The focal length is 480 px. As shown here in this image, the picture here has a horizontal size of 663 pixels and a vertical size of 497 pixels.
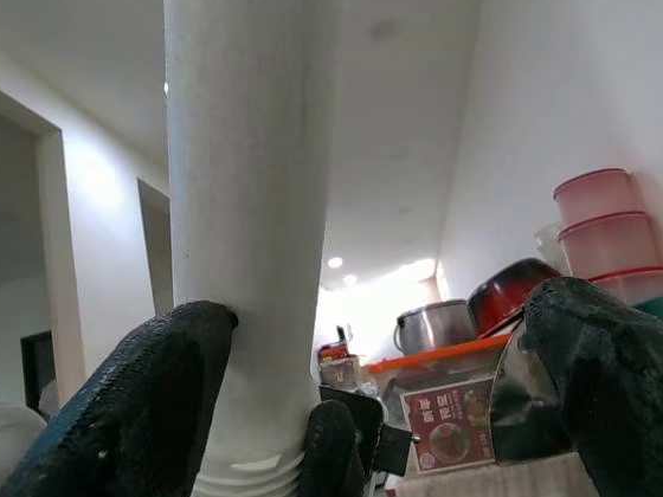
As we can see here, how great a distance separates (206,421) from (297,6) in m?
0.07

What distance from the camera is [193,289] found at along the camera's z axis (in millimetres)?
100

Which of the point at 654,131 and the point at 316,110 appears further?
the point at 654,131

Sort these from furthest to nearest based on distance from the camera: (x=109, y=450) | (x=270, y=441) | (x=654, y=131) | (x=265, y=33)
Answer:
(x=654, y=131) > (x=270, y=441) > (x=265, y=33) > (x=109, y=450)

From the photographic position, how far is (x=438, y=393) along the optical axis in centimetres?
92.8

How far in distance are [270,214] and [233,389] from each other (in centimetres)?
4.1

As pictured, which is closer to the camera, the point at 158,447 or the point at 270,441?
the point at 158,447

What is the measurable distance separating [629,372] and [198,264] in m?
0.08

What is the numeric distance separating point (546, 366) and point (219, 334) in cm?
6.1

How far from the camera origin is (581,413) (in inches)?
2.94

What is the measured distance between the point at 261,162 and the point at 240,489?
0.254 feet

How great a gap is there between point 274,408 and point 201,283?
35mm

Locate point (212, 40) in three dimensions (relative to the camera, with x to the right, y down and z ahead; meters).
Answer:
(-0.021, -0.037, 0.086)

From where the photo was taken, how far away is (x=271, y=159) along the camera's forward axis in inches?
3.58

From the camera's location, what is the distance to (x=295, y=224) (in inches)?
3.85

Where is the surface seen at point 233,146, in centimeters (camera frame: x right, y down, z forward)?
(-1.8, -1.9, 9.0)

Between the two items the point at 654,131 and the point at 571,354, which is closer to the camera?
the point at 571,354

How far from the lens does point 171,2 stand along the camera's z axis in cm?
8.9

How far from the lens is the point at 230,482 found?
11.4 cm

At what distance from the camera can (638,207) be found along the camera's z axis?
0.89 m

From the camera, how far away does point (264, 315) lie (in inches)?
3.98

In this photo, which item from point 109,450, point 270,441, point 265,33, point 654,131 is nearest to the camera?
point 109,450

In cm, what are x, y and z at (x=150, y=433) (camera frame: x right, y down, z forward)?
(-2.4, 2.5, 6.5)
